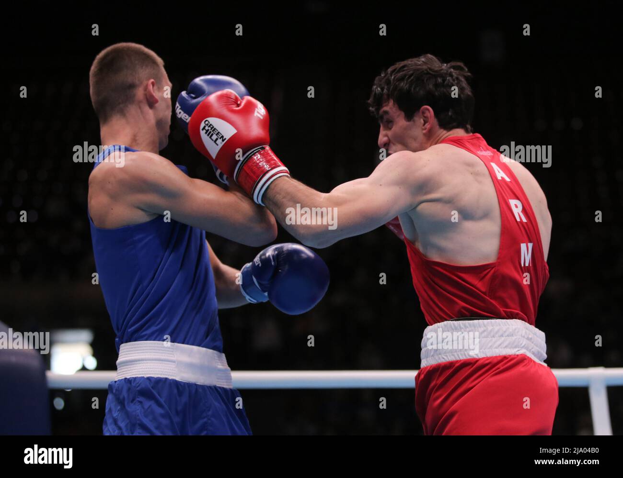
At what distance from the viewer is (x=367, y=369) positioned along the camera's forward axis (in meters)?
6.81

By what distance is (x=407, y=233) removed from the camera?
2.38 meters

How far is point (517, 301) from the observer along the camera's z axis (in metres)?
2.22

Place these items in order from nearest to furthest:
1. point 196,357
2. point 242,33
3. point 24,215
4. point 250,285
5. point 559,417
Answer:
point 196,357, point 250,285, point 559,417, point 24,215, point 242,33

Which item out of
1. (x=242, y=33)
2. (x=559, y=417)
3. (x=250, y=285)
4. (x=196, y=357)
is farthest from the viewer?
(x=242, y=33)

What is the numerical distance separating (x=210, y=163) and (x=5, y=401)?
7.06 m

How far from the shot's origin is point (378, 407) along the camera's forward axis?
6383mm

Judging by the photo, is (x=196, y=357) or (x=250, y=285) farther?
(x=250, y=285)

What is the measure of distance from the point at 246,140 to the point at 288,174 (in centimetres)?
19

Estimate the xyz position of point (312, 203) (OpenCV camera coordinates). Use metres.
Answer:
(0.00, -0.12, 2.21)

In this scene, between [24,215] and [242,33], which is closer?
[24,215]

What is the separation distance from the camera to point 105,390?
6.50 meters

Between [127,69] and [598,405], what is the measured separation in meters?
2.31

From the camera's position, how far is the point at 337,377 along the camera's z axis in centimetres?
282

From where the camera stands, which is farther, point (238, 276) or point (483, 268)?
point (238, 276)

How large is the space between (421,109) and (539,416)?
117 centimetres

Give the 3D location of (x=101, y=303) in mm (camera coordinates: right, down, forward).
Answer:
(-2351, 724, 7402)

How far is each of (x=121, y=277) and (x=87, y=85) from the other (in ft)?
26.8

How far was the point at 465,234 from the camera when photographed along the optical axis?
2211mm

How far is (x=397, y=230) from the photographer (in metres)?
2.62

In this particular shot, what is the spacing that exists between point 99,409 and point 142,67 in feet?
15.6

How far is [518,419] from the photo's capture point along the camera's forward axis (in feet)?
6.69

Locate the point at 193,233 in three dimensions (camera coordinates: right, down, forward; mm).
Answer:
(-413, -18, 2320)
